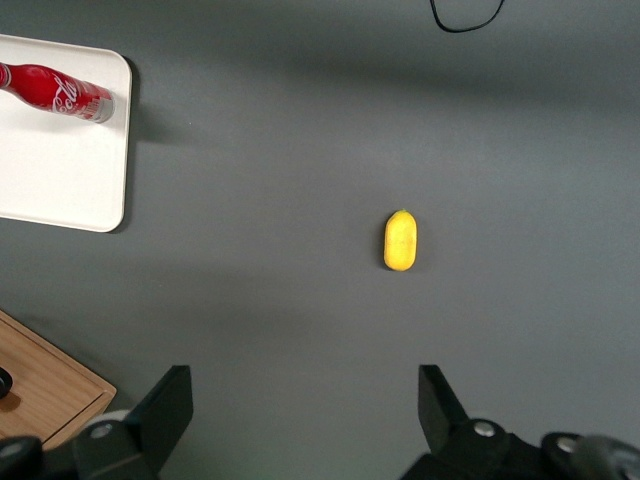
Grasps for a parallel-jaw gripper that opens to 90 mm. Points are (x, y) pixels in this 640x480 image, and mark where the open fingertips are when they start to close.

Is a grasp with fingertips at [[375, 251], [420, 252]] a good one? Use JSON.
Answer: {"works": true}

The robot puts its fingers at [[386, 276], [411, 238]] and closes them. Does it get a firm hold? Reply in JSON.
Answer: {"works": false, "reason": "finger_hits_object"}

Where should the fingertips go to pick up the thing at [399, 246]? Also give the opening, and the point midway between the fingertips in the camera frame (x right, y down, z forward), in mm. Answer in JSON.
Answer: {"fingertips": [[376, 240], [419, 238]], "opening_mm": 63, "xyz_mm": [108, -2, 572]}

